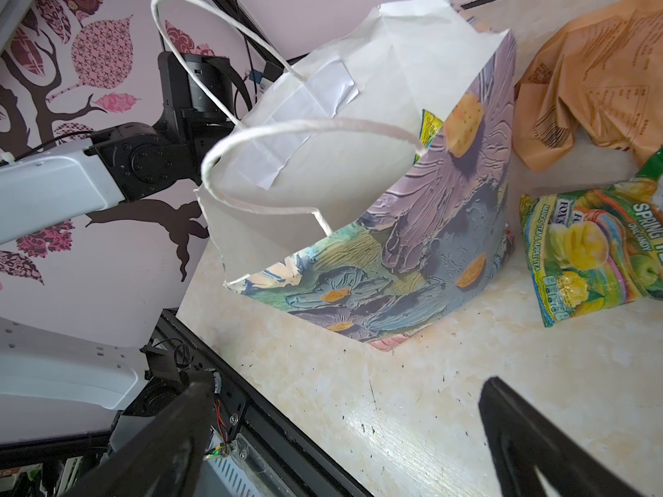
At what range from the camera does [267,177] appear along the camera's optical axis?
0.279 metres

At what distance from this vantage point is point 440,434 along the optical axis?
30.8 cm

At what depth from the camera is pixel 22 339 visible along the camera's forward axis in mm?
322

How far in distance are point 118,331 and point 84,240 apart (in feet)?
0.710

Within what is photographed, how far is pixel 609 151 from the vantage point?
11.20 inches

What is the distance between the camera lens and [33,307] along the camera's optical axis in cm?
58.2

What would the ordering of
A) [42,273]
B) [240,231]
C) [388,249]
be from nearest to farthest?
[388,249] → [240,231] → [42,273]

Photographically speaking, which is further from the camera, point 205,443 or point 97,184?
point 97,184

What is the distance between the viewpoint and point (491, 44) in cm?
14.7

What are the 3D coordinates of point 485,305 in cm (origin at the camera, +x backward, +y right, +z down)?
(-31.7, 17.9, 6.1)

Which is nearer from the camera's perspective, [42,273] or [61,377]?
[61,377]

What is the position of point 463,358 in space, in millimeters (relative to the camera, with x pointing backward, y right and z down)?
(-315, 151, 117)

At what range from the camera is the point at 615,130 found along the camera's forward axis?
25.6 cm

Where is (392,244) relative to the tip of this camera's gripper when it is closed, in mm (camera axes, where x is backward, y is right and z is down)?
(-64, 32, -49)

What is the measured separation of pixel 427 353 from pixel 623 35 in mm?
369

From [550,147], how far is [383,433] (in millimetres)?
363

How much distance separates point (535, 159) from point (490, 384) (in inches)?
12.15

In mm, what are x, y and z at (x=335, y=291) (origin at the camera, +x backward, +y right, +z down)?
(-181, 3, 26)

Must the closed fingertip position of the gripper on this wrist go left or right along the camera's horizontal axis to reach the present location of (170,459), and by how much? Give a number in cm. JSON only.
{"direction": "left", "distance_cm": 4.6}

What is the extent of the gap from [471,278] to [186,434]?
25.4 centimetres

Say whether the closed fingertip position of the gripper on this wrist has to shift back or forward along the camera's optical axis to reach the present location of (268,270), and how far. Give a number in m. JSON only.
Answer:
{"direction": "forward", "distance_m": 0.057}

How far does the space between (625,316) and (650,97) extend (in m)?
0.190

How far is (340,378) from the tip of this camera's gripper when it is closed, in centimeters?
32.7

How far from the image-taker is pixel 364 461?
0.348 metres

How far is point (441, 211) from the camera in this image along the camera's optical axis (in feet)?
0.531

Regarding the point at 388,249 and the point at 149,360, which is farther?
the point at 149,360

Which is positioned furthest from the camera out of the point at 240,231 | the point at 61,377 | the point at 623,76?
the point at 61,377
